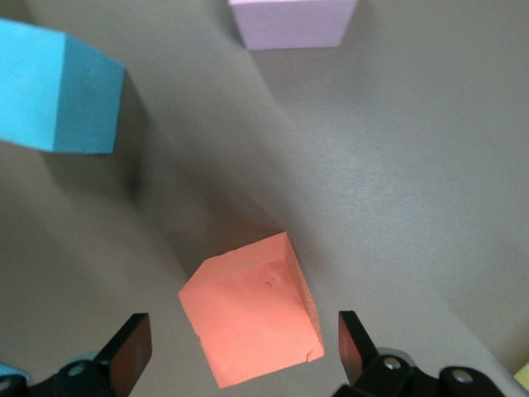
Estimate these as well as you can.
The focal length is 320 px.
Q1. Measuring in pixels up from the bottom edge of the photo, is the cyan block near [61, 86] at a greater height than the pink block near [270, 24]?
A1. No

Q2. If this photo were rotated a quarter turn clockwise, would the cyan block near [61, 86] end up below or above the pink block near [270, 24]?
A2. Above

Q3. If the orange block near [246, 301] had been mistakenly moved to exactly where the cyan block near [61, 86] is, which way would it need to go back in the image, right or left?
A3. Right

